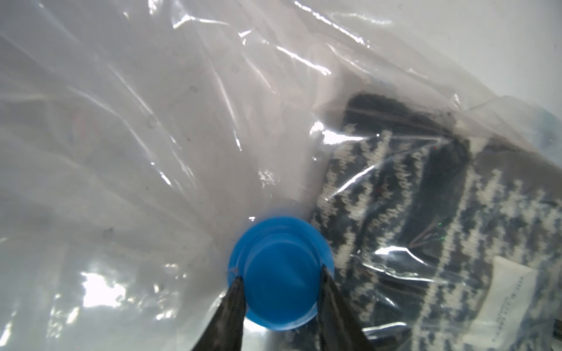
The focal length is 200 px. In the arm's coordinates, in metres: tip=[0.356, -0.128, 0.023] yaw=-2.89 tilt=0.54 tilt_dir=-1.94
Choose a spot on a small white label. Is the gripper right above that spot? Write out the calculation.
Small white label: pixel (492, 330)
Going straight down, the gripper lands at: (280, 282)
Offset right in the image ≈ 0.129 m
Offset up in the image ≈ -0.041 m
Image right, in the arm's axes = (cos(yaw), sin(yaw)) = (cos(-2.89), sin(-2.89)) = (-0.969, -0.249)
Image up, in the arm's axes = (-sin(yaw), cos(yaw)) = (0.249, -0.969)
Move = offset right · image right + offset up · image up = 0.129 · (-0.969, -0.249) + (-0.041) · (0.249, -0.969) = (-0.135, 0.008) m
New position = tip + move = (0.356, -0.128) + (-0.135, 0.008) = (0.221, -0.120) m
Length of the move = √((-0.135)² + 0.008²) = 0.135 m
Lined up (within 0.02 m)? 0.135 ≥ 0.02, so no
